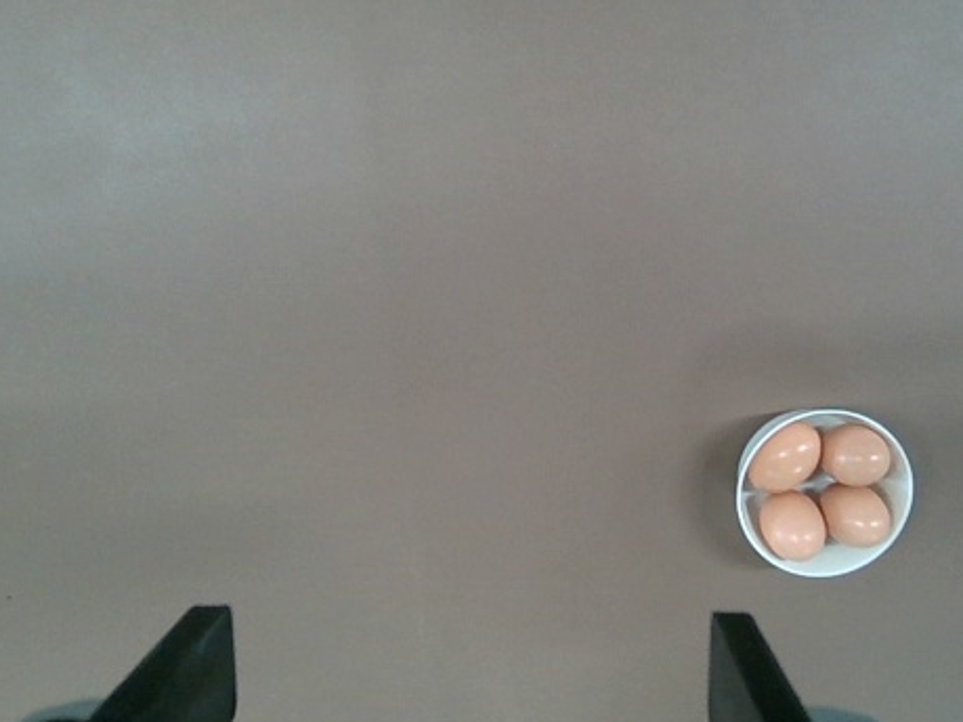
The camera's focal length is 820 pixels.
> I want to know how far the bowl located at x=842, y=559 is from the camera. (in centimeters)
Estimated at 56.1 centimetres.
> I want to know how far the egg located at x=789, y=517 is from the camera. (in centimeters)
Estimated at 54.6 centimetres.
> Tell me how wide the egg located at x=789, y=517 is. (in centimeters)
Somewhere near 4.3 centimetres.
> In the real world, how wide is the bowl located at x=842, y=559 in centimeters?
Around 11.5 centimetres across.
